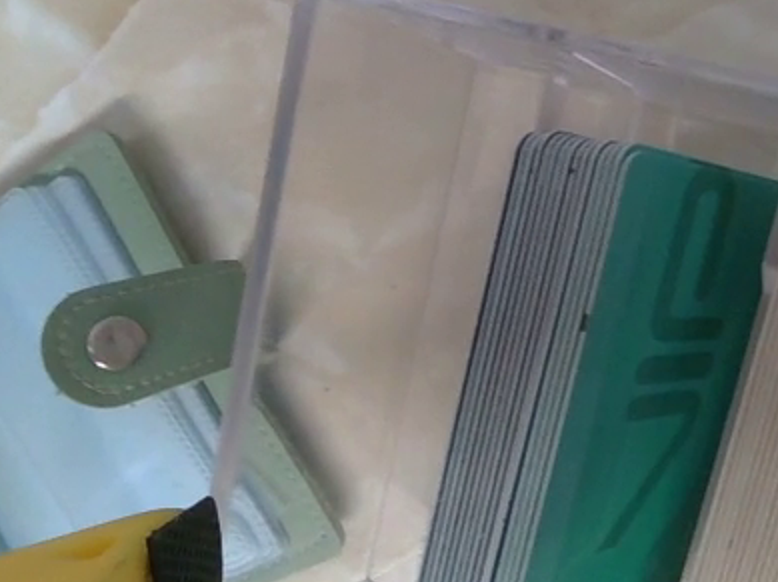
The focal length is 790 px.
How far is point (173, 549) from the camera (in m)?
0.083
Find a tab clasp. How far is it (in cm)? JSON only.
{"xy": [135, 341], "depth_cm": 14.7}
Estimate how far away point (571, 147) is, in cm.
9.8
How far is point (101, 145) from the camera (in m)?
0.177
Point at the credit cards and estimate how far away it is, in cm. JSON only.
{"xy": [655, 365], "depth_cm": 10.7}
